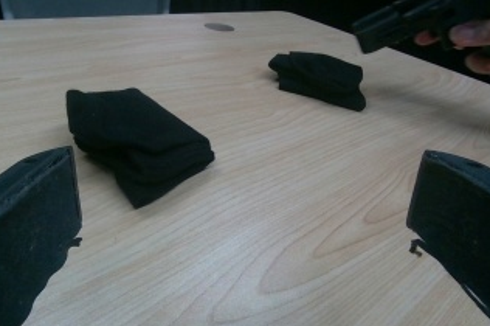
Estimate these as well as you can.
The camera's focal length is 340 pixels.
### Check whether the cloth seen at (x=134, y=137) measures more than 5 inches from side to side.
no

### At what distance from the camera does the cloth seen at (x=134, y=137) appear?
7.8 inches

